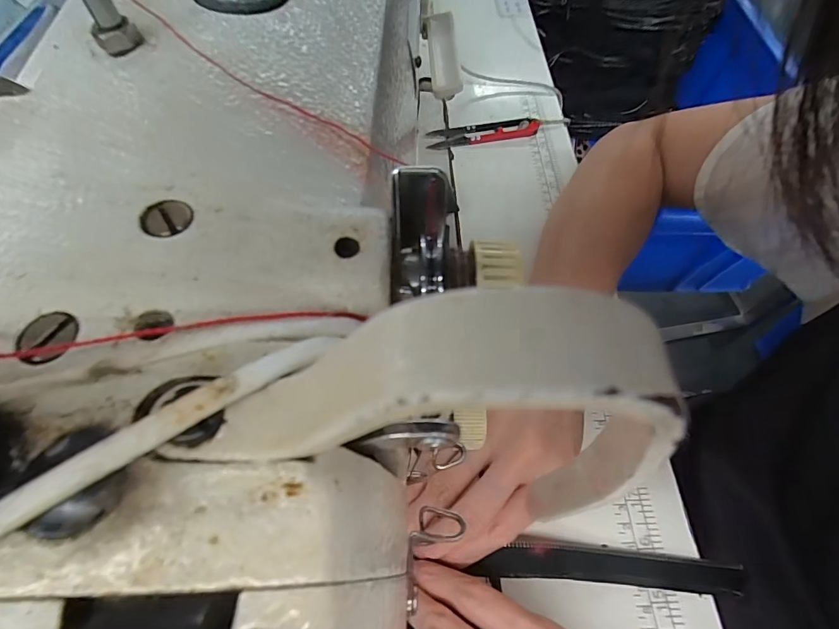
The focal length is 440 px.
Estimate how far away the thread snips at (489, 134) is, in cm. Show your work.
Edges: (424, 138), (541, 122)
Physical size ≈ 10.7 cm
Size in the image = sqrt((541 - 424)^2 + (138 - 122)^2) = 118 px
Distance = focal length * physical size / size in the image = 440 * 10.7 / 118 = 39.9 cm
